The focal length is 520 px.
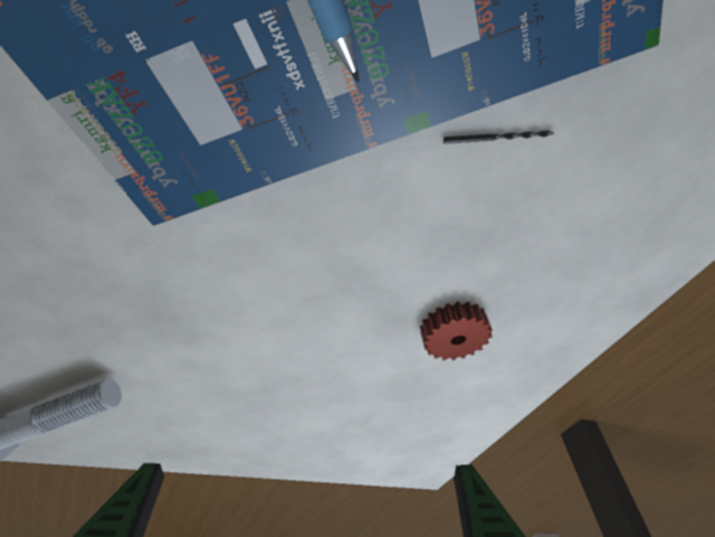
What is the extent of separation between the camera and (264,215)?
0.890 ft

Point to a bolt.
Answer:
(57, 414)

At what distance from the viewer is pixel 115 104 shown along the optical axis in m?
0.207

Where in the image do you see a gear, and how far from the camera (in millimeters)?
[456,330], 339 millimeters

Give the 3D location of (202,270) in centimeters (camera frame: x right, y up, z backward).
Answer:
(-8.8, -0.1, -29.4)

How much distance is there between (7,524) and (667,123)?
266.0cm

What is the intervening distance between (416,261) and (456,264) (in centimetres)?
2.6

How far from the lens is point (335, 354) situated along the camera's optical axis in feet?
1.199

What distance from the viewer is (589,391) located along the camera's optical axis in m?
1.891

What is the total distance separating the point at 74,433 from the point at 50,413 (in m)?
0.067

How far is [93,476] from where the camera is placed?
1.899m

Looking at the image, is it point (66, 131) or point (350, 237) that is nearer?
point (66, 131)

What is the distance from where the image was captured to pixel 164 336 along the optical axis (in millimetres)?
330

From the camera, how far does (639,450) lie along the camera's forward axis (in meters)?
2.339

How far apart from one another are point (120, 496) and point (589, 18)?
0.227m

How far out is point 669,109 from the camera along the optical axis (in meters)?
0.255

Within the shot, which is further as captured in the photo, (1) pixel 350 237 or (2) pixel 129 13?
(1) pixel 350 237

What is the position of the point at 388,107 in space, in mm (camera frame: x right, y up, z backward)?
(13, 69, -222)
